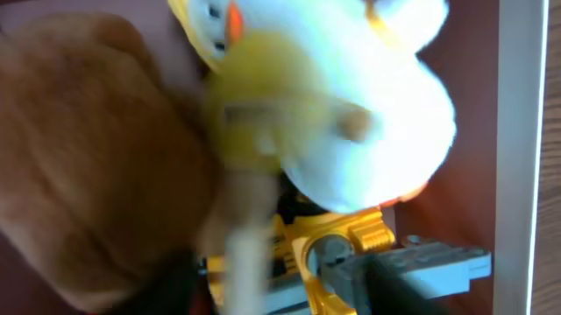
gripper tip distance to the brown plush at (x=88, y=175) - 6.4 centimetres
